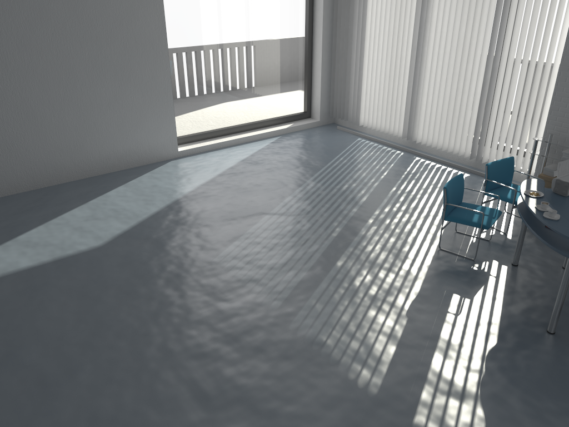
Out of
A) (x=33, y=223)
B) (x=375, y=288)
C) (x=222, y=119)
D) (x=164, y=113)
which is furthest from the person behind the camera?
(x=222, y=119)

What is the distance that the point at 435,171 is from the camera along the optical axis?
7.36 m

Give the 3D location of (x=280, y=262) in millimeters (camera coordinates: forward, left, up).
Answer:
(5049, 37, -498)

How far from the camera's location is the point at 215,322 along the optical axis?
4172mm

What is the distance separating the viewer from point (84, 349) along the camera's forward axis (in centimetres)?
388

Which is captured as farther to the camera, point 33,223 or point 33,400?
point 33,223

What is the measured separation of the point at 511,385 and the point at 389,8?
20.5 feet

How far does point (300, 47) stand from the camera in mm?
9058

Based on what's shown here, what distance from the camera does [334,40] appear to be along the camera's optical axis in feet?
29.4

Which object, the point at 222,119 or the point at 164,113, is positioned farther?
the point at 222,119

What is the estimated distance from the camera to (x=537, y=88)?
6.41 m

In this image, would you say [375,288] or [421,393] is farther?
[375,288]

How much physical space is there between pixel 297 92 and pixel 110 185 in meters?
4.12

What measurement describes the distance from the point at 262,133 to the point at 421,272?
15.6 feet

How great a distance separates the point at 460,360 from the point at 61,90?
19.1 feet

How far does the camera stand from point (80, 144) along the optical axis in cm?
693

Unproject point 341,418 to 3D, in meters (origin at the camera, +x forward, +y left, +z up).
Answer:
(3.27, -0.38, -1.36)

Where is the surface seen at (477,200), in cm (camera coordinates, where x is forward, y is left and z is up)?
(640, -251, 16)

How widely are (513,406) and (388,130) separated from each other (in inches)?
233

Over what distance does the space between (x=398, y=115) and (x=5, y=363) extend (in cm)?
670

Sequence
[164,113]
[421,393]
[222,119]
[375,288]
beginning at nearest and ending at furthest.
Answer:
[421,393], [375,288], [164,113], [222,119]

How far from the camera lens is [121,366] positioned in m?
3.71

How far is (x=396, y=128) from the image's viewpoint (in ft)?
27.5
